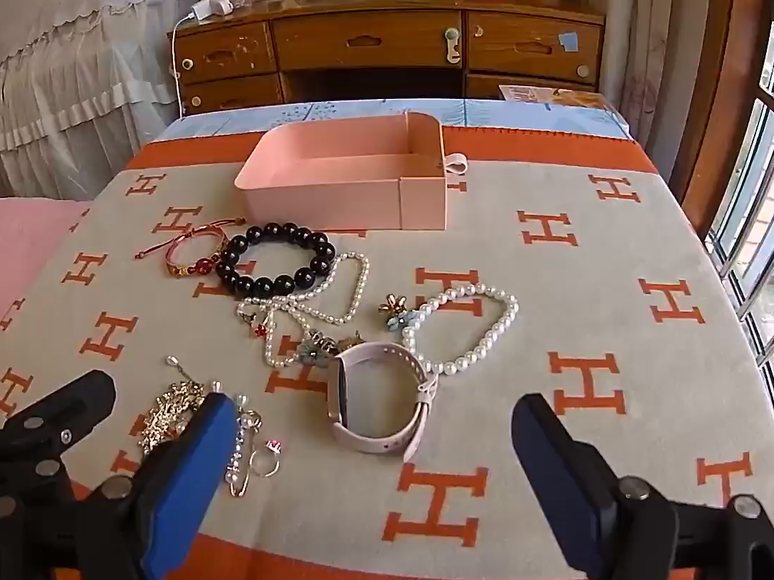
If you average the pixel positions of the pink watch and the jewelry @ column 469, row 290, is the result to the right or left of the pink watch?
=> right
In this photo, which way should my eyes move to go from the pink watch to the jewelry, left or right?
=> right
